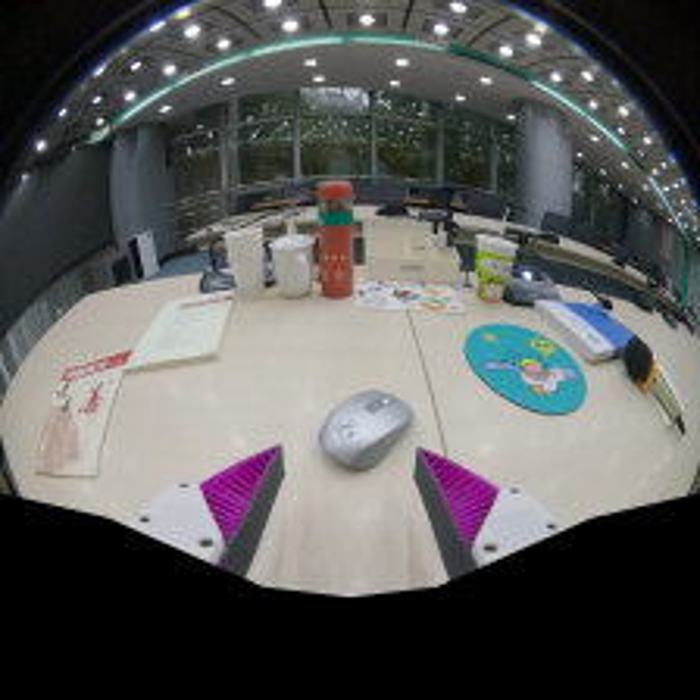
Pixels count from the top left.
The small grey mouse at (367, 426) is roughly 2 inches across.
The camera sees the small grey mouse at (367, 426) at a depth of 9 inches.
